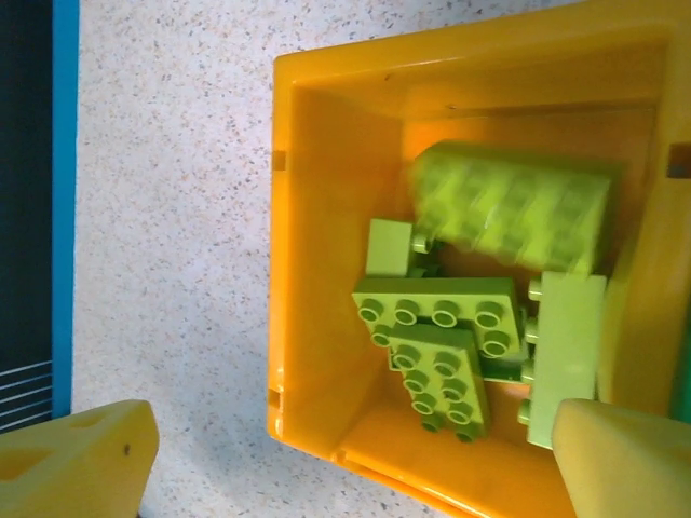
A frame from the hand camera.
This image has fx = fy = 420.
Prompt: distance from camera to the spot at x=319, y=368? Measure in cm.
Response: Around 17.5 centimetres.

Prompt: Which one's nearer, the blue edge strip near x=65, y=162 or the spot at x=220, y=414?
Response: Closer: the spot at x=220, y=414

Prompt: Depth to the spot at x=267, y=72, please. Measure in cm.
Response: It's 24.9 centimetres away.

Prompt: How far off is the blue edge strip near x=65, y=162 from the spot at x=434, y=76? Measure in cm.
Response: Just about 43.2 centimetres.

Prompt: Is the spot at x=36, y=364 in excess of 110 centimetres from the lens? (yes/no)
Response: No

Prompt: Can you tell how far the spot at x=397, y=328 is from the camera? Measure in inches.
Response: The camera is 6.7 inches from the spot at x=397, y=328.

